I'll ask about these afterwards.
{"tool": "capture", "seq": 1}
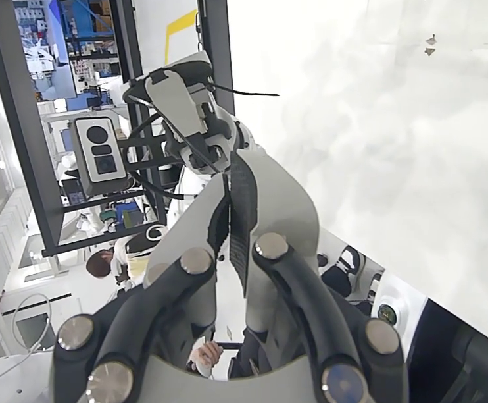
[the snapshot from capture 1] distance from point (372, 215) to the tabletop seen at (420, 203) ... 7.2cm.
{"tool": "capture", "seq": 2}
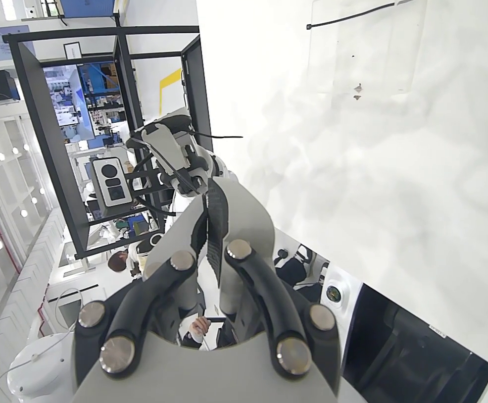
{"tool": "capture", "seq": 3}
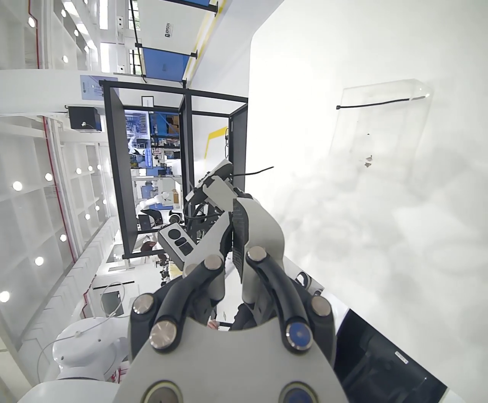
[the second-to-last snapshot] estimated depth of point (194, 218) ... 10.7cm.
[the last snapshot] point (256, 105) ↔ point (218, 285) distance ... 57.1cm.
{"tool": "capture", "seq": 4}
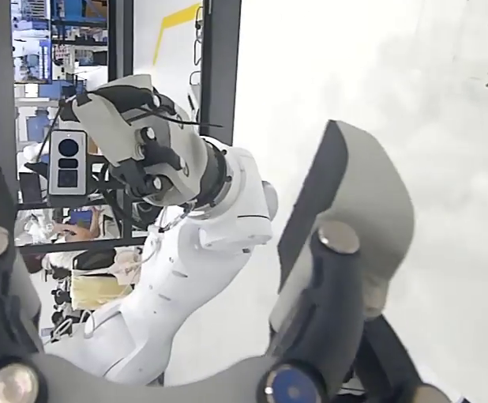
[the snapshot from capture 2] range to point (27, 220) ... 403.4cm.
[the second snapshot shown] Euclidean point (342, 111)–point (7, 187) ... 546.7cm.
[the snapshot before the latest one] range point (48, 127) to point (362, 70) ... 468.2cm.
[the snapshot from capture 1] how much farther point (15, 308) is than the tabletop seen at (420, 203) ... 409.8cm.
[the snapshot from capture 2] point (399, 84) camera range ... 23.6cm.
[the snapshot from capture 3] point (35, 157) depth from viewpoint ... 290.6cm.
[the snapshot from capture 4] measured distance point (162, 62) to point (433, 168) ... 293.1cm.
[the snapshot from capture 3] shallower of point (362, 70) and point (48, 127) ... Point (362, 70).
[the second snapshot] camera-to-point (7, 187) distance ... 363.4cm.
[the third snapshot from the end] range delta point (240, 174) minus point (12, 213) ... -308.8cm.
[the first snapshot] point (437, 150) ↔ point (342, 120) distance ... 12.7cm.
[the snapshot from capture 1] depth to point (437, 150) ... 28.3cm.
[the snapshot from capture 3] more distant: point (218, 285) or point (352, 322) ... Point (352, 322).
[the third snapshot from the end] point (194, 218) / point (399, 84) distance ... 25.0cm.
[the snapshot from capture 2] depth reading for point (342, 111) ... 29.9cm.
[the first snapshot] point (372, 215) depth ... 38.5cm.
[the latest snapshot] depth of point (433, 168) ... 35.5cm.
